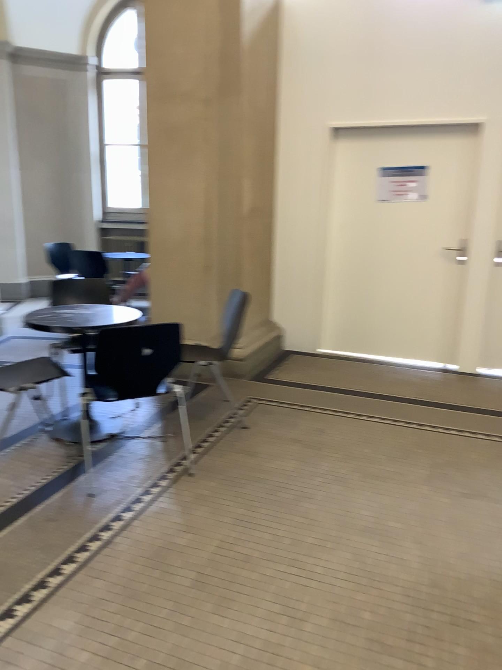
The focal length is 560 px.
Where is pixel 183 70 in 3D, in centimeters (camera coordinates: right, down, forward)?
(-49, -186, 394)

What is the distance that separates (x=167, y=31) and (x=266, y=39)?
740mm

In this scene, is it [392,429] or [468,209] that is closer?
[392,429]

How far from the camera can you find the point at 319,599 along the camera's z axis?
198cm

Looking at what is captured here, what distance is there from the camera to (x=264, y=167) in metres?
4.38

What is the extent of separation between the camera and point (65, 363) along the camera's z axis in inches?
112

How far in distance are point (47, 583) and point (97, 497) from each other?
0.60m

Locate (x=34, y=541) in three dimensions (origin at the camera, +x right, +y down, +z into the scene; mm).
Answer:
(-894, 855, 2279)

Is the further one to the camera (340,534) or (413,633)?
(340,534)

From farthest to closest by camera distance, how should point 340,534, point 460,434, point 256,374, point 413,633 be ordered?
point 256,374
point 460,434
point 340,534
point 413,633

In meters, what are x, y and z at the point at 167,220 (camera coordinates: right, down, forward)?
(-0.65, -0.87, 4.28)

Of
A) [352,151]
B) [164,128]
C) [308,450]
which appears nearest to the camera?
[308,450]

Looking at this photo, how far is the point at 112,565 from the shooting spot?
2.14 meters

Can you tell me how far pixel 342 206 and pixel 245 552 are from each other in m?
3.43

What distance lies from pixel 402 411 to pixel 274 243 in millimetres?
1935

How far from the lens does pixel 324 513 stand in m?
2.53

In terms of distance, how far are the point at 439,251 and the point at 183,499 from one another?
10.5 ft

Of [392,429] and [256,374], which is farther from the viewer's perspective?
[256,374]

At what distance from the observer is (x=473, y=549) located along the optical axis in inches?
89.8

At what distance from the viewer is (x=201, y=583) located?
2047 millimetres

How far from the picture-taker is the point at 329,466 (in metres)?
2.98

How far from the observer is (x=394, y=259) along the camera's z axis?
486 centimetres

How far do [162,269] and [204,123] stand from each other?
115cm
